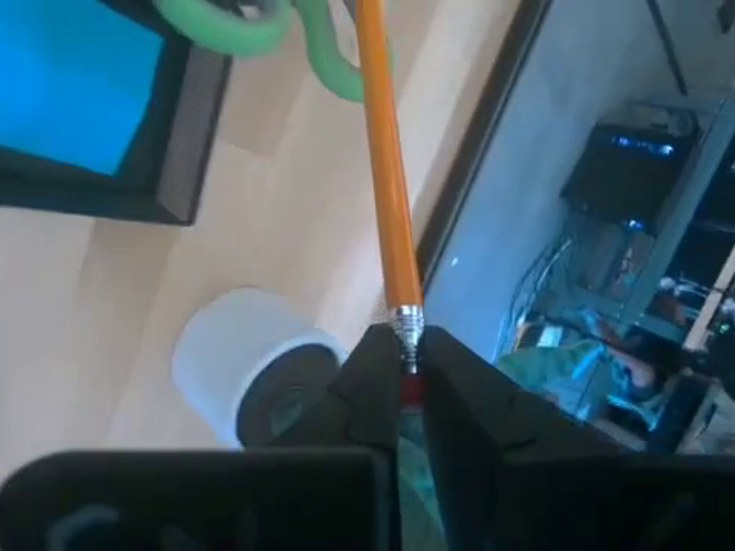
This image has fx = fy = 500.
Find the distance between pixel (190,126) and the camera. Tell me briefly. Close to 26.8 centimetres.
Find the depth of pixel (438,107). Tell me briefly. Its depth is about 42.5 centimetres.
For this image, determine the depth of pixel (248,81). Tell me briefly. About 29.1 centimetres from the camera.
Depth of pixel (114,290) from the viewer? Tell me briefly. Maybe 27.8 centimetres.
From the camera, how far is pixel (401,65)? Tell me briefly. 37.5 centimetres or so.
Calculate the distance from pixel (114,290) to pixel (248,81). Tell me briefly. About 14.4 centimetres.
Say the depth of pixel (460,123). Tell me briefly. Pixel (460,123) sits about 45.5 centimetres away.
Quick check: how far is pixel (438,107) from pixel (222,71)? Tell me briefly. It comes to 21.1 centimetres.
